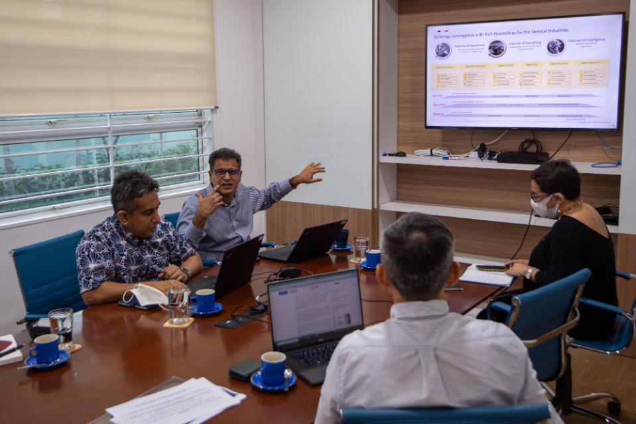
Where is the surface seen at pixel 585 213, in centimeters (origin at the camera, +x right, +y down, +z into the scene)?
(133, 1, 292)

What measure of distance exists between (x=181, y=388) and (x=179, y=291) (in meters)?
0.64

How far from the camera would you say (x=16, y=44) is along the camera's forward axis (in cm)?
355

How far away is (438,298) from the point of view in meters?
1.50

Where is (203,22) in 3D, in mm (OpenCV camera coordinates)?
(-935, -1555, 4816)

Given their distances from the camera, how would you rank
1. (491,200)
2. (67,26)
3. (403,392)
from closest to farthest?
(403,392)
(67,26)
(491,200)

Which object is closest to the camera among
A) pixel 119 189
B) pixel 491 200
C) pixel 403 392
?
pixel 403 392

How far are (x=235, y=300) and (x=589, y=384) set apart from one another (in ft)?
7.26

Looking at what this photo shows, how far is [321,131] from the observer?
5020mm

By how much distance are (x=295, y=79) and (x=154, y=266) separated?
8.72 ft

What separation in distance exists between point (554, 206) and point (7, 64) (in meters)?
3.24

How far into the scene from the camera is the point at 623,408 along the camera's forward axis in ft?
10.4

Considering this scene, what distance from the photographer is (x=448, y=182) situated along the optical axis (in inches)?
196

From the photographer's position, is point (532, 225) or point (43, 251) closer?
point (43, 251)

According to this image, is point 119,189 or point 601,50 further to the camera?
point 601,50

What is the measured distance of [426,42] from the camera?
15.2 feet

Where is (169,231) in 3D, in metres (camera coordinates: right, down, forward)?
(-0.77, 0.10, 3.06)

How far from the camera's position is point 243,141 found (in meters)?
5.26

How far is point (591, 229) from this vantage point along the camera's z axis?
2.86 m

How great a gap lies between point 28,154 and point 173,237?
4.34 ft

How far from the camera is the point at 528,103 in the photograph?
4320 mm

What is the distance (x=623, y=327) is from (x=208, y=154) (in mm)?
3375

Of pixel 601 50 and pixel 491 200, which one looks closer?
pixel 601 50
